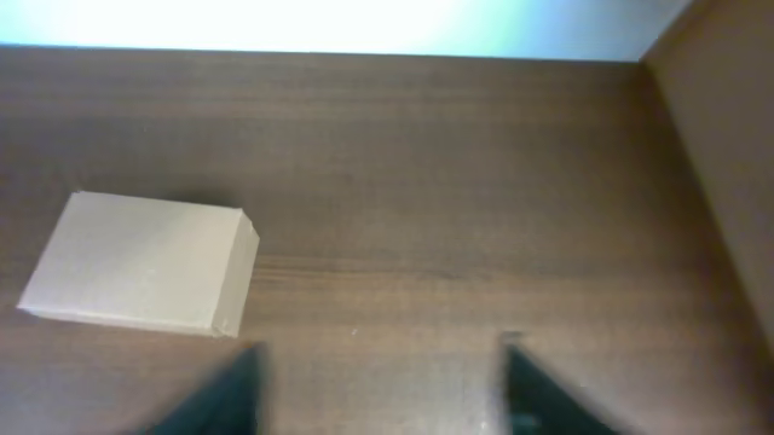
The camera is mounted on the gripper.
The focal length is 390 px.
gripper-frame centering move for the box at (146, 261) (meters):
0.248 left / 0.141 down
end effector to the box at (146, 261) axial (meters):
0.276
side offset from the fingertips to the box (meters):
0.248 left
